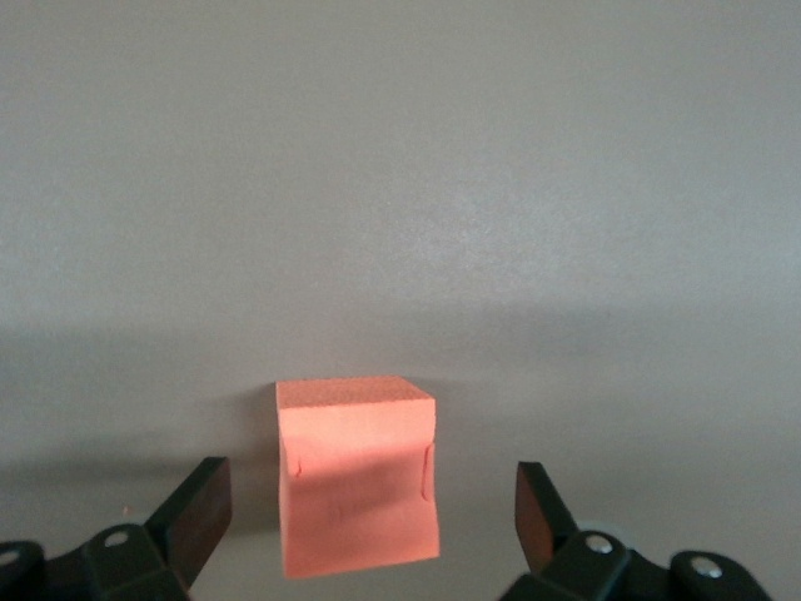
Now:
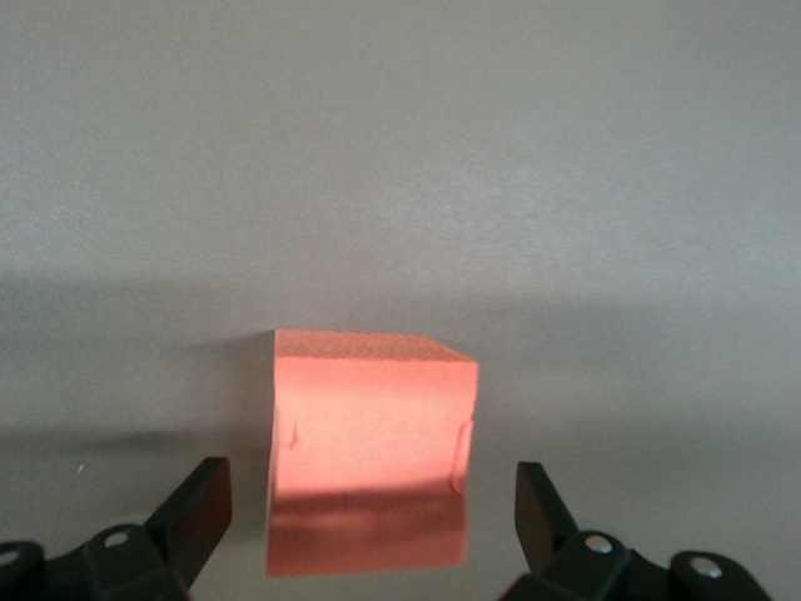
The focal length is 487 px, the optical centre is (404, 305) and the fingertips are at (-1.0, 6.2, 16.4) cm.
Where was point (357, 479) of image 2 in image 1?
[349, 497]
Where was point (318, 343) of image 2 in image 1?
[311, 393]
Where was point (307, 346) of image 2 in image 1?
[302, 396]
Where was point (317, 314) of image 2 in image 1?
[308, 366]
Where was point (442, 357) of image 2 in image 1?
[407, 396]
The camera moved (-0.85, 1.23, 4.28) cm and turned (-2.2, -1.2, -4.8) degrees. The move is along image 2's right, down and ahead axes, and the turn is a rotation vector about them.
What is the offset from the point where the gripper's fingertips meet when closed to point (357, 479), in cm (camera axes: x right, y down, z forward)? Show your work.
Match in image 1: (349, 497)
Lens distortion: small
With the camera's turn undone = (349, 497) rotated by (2.2, 1.2, 4.8) degrees = (345, 471)
Parallax in x = 345 - 357 = -12 px
Pixels from centre = 345 - 404 = -59 px
Depth = (focal length * move right - pixels from centre * move ahead) / parallax = (487 * (-0.85) - (-59) * 4.28) / (-12) = (-413.95 - (-252.52)) / (-12) = -161.43 / (-12) = 13.5 cm
Right of the camera = (x - centre x) * depth / focal length = (357 - 404) * 13.5 / 487 = -1.3 cm
Down from the camera = (y - centre y) * depth / focal length = (479 - 305) * 13.5 / 487 = 4.8 cm
From the fingertips = (right, down, depth) - fingertips = (-1.3, 4.8, 13.5) - (-1.0, 6.2, 16.4) = (-0.3, -1.4, -2.9) cm
Between the fingers? maybe
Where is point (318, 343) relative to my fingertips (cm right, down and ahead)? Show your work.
Match in image 1: (311, 393)
Lens distortion: small
With the camera's turn undone = (311, 393) rotated by (2.2, 1.2, 4.8) degrees = (316, 366)
Parallax in y = 366 - 343 = 23 px
Pixels from centre = 366 - 305 = 61 px
Depth = (focal length * move down - pixels from centre * move ahead) / parallax = (487 * 1.23 - 61 * 4.28) / 23 = (599.01 - 261.08) / 23 = 337.93 / 23 = 14.7 cm
Right of the camera = (x - centre x) * depth / focal length = (318 - 404) * 14.7 / 487 = -2.6 cm
Down from the camera = (y - centre y) * depth / focal length = (343 - 305) * 14.7 / 487 = 1.1 cm
From the fingertips = (right, down, depth) - fingertips = (-2.6, 1.1, 14.7) - (-1.0, 6.2, 16.4) = (-1.6, -5.1, -1.7) cm
Between the fingers? no
